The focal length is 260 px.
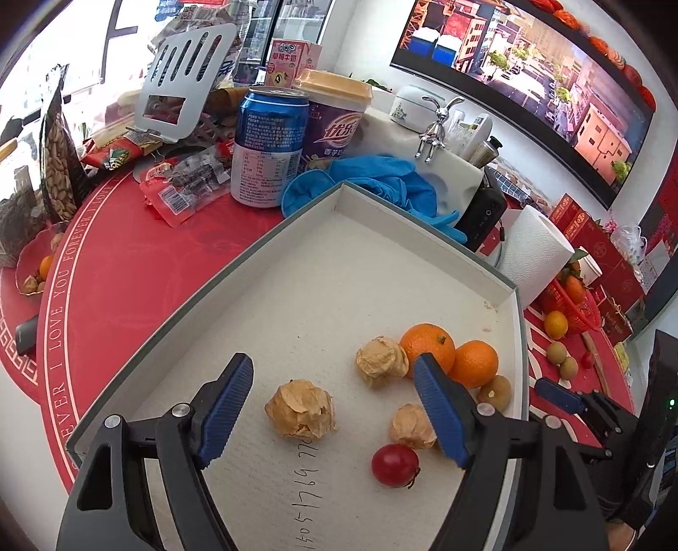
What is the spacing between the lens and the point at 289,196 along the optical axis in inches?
8.90

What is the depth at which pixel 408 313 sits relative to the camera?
0.637 ft

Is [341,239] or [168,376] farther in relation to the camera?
[341,239]

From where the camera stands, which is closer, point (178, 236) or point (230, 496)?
point (230, 496)

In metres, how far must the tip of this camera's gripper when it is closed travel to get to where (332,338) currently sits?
0.032

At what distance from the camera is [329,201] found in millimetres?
225

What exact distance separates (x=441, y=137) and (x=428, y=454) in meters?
0.277

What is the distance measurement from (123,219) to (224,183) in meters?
0.112

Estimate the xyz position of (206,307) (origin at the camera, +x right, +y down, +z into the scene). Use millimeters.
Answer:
(-67, 9, 126)

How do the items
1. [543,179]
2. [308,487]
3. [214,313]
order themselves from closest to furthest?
[308,487]
[214,313]
[543,179]

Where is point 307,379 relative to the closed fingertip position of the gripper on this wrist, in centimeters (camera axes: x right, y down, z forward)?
(-1.4, 1.6, 0.9)

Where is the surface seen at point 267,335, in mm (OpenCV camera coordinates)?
(-39, 28, 150)

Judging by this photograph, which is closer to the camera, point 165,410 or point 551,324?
point 165,410

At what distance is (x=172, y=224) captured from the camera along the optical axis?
0.627ft

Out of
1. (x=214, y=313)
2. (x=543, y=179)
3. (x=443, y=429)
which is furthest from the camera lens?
(x=543, y=179)

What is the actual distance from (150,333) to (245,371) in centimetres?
8.4

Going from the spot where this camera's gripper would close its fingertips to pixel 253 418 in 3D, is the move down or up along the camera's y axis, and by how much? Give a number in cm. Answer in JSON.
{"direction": "down", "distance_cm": 3.1}

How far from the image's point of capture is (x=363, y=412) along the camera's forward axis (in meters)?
0.135

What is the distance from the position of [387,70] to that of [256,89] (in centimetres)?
186.1

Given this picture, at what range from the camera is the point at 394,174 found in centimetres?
24.1

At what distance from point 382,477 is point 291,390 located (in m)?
0.063

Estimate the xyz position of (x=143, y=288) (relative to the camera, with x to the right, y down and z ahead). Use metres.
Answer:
(-0.133, -0.001, 0.148)

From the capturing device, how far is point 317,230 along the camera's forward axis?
225 mm

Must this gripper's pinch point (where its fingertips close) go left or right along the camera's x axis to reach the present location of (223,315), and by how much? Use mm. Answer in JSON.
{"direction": "left", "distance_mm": 66}

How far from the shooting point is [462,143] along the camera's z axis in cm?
22.2

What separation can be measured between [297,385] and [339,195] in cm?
18.6

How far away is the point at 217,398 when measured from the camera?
0.246ft
